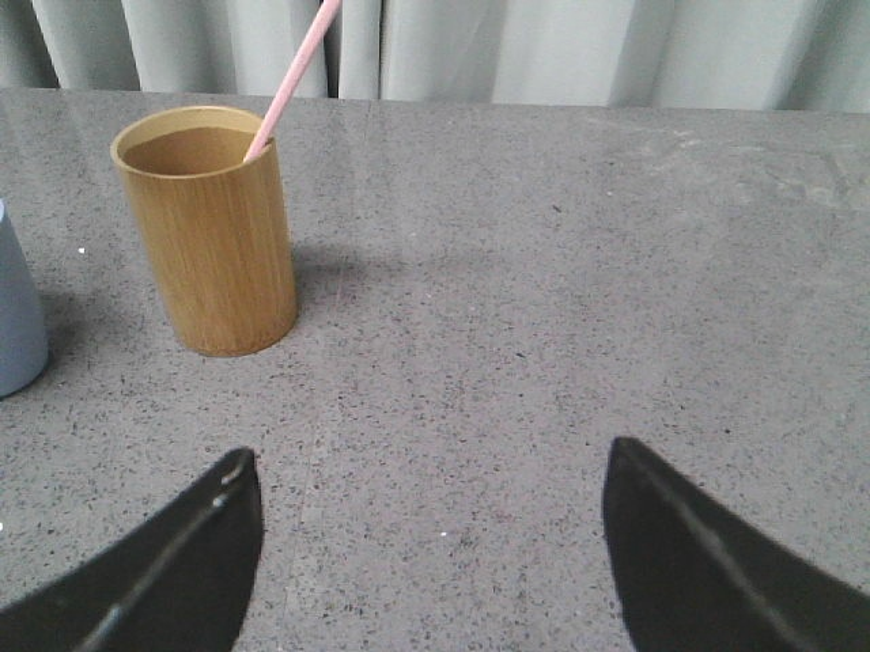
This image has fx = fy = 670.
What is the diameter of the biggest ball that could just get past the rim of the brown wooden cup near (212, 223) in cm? About 7.2 centimetres
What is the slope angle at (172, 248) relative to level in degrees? About 87 degrees
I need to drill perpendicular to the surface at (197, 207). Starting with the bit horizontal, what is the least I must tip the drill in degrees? About 0 degrees
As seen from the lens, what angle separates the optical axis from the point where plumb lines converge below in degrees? About 46 degrees
